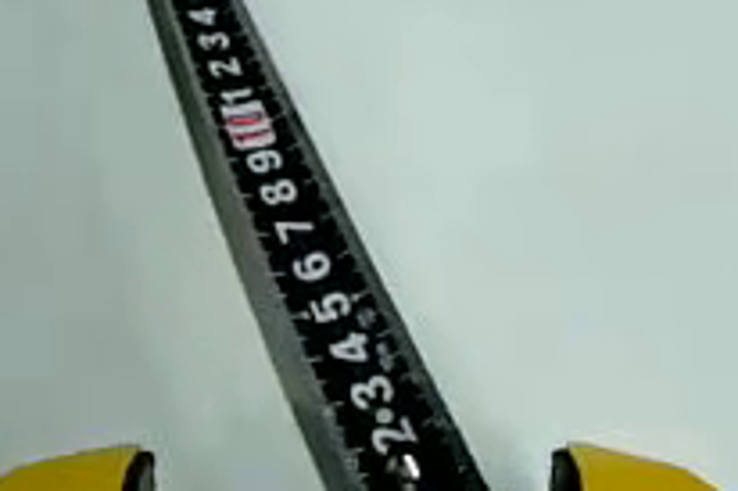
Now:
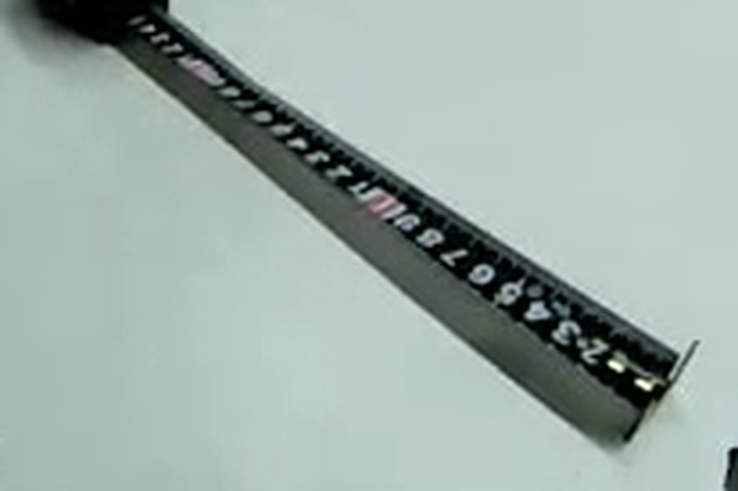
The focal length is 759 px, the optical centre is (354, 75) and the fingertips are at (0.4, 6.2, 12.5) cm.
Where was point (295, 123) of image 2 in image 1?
out of view
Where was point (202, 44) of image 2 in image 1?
out of view
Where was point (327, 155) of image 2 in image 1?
[228, 40]
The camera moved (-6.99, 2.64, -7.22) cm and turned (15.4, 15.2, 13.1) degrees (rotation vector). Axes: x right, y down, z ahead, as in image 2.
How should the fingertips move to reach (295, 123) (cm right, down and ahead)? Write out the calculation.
In image 1: out of view, so can't triangulate
Estimated depth ≈ 26.3 cm
Right of the camera = (x - centre x) * depth / focal length = (295 - 354) * 26.3 / 759 = -2.0 cm
Down from the camera = (y - centre y) * depth / focal length = (123 - 75) * 26.3 / 759 = 1.7 cm
Offset = (right, down, depth) - fingertips = (-2.0, 1.7, 26.3) - (0.4, 6.2, 12.5) = (-2.4, -4.5, 13.8) cm
Between the fingers? no
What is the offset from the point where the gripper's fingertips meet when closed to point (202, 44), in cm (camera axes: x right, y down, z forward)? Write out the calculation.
In image 1: out of view, so can't triangulate
Estimated depth ≈ 30.0 cm
Right of the camera = (x - centre x) * depth / focal length = (202 - 354) * 30.0 / 759 = -6.0 cm
Down from the camera = (y - centre y) * depth / focal length = (44 - 75) * 30.0 / 759 = -1.2 cm
Offset = (right, down, depth) - fingertips = (-6.0, -1.2, 30.0) - (0.4, 6.2, 12.5) = (-6.4, -7.4, 17.5) cm
Between the fingers? no
